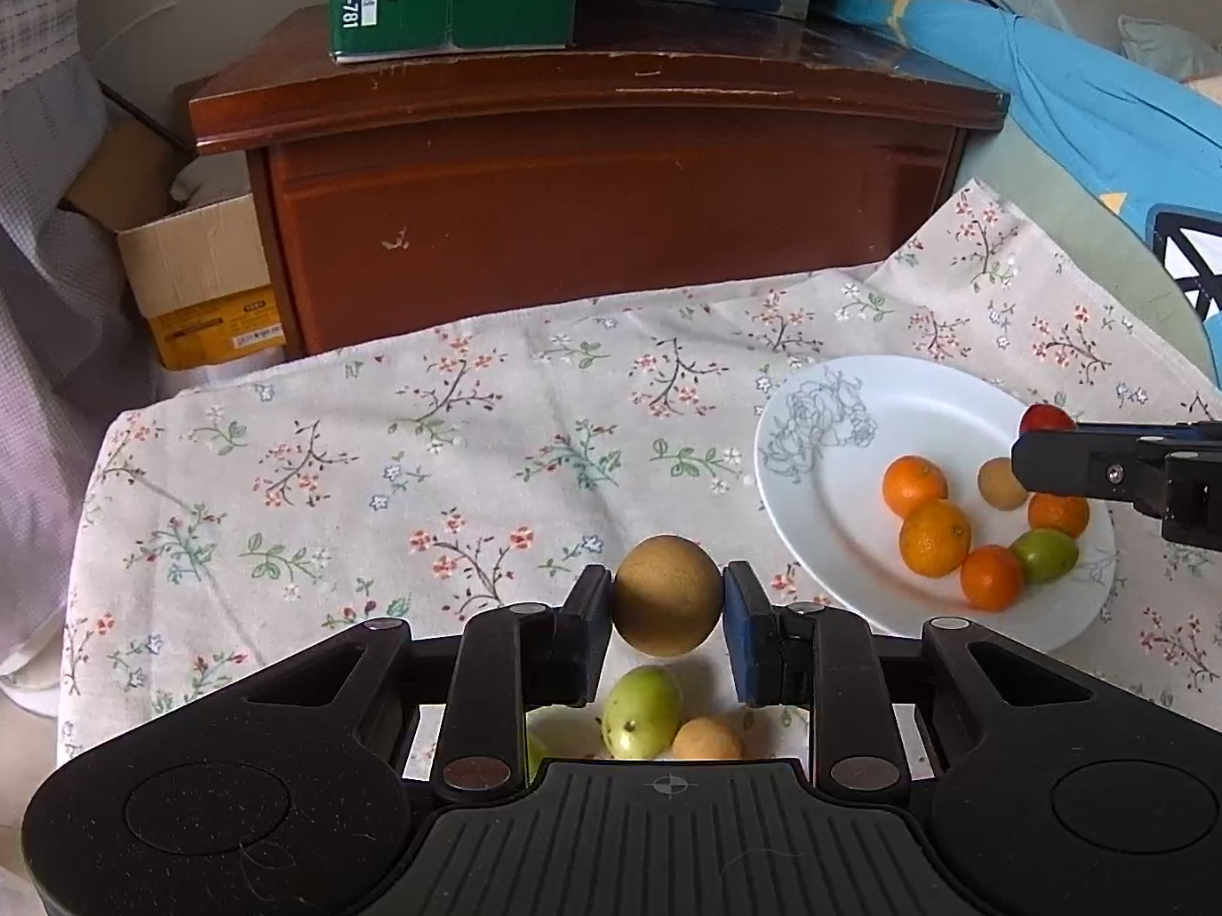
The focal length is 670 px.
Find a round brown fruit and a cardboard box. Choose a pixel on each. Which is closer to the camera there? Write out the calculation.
Round brown fruit: pixel (669, 593), depth ~ 14.0 cm
Cardboard box: pixel (201, 278), depth ~ 38.6 cm
Depths: 14.0 < 38.6
Closer to the camera: round brown fruit
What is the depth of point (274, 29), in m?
0.370
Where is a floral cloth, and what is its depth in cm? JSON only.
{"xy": [459, 447], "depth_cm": 31.3}
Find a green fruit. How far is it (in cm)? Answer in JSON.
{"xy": [1047, 555], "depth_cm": 27.3}
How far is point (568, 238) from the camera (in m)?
0.365
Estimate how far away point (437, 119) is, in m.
0.284
